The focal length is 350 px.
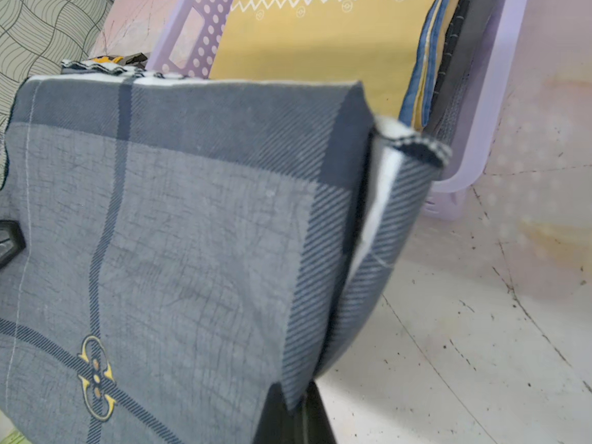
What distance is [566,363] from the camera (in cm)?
21.3

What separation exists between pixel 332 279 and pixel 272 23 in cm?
32.3

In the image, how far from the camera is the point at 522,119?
10.26 inches

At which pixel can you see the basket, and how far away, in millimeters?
(494,61), 197 millimeters

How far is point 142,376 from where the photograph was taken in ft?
0.483

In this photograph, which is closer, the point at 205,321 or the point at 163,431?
the point at 205,321

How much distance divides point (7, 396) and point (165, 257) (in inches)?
7.07

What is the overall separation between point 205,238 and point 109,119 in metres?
0.084

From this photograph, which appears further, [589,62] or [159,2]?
[159,2]

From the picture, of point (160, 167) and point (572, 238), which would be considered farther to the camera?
point (572, 238)

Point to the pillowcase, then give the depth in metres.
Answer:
(174, 247), 0.132 metres

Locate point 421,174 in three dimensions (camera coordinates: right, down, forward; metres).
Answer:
(0.028, -0.010, 0.078)

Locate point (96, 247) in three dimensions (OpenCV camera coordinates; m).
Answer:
(-0.097, 0.011, 0.167)

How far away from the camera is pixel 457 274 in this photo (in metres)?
0.252

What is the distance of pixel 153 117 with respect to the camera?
0.445ft

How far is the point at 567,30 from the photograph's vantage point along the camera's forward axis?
265 mm

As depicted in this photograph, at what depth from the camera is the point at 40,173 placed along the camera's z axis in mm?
190

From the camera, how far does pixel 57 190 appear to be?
18.4 centimetres

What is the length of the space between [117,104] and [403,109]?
0.184 meters
